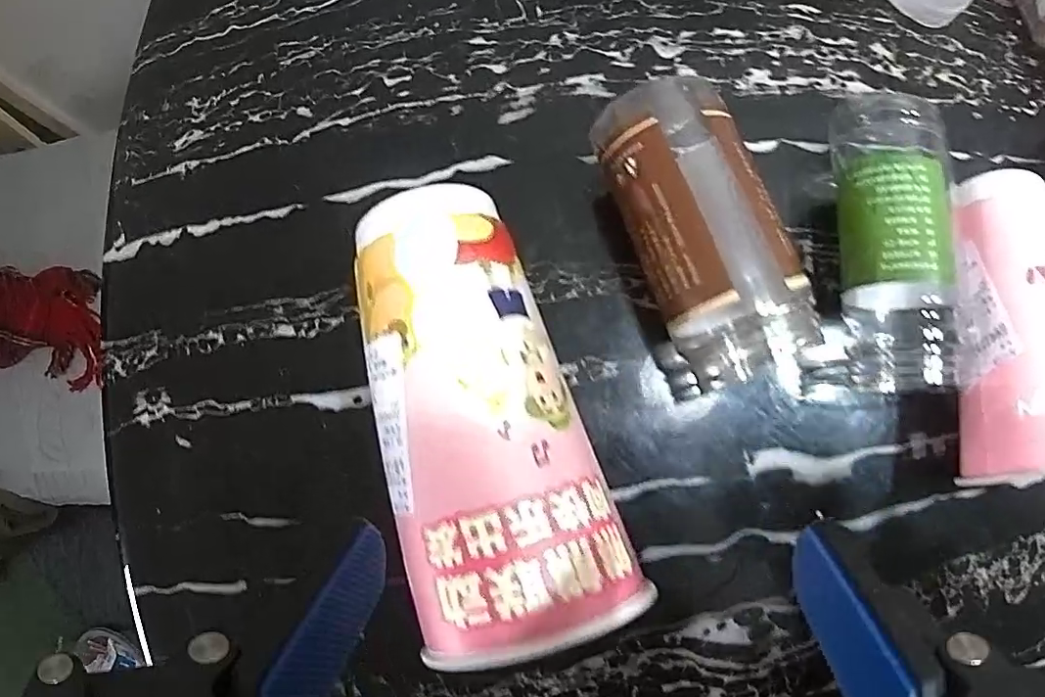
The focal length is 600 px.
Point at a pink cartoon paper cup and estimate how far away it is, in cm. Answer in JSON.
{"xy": [494, 412], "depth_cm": 19.0}
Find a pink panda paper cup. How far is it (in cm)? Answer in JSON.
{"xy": [1032, 334], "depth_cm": 20.3}
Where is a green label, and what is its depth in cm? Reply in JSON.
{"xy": [890, 236], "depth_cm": 22.3}
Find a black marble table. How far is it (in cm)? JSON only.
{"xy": [426, 50], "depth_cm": 28.7}
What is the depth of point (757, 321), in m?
0.21
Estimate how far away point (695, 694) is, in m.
0.25
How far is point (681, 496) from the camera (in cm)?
26.1
